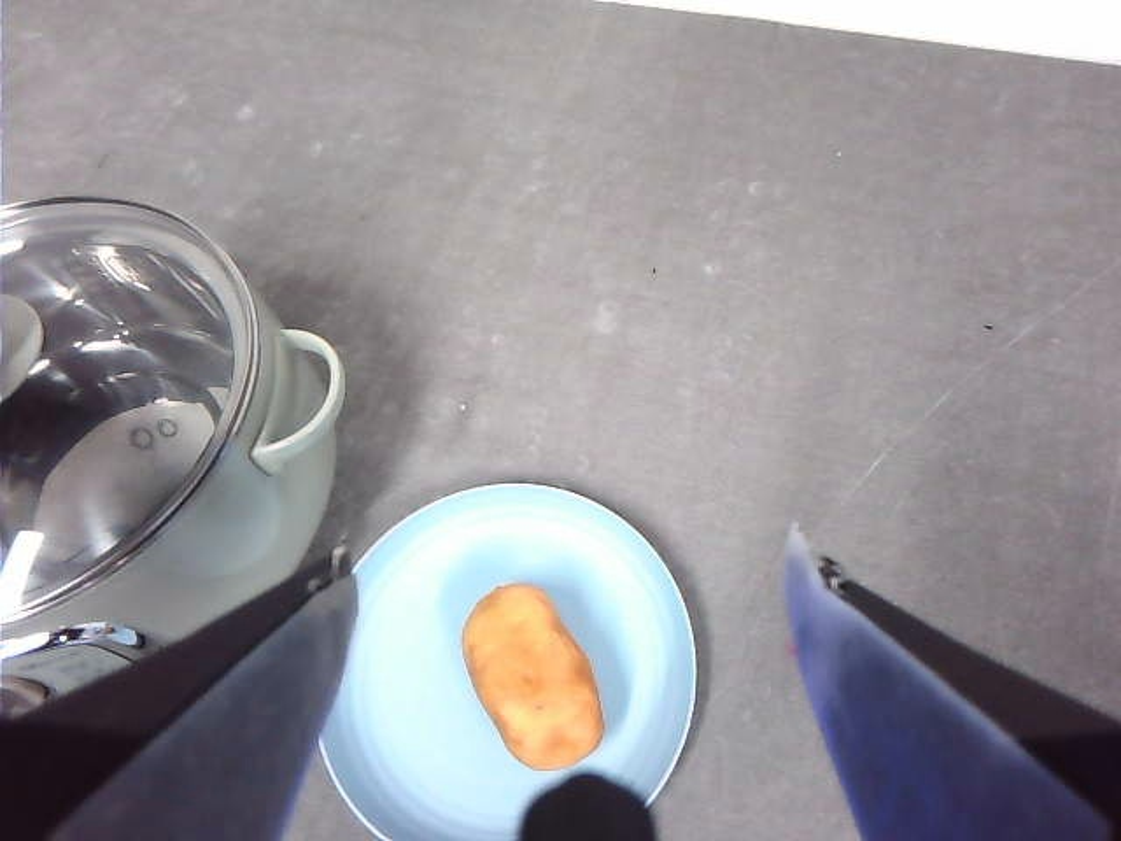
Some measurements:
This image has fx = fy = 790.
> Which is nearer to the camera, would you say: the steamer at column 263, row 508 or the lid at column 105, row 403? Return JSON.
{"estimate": "steamer"}
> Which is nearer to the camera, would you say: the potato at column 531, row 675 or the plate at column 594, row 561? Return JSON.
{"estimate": "potato"}
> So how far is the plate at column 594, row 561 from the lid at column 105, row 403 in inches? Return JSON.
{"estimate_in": 12.4}
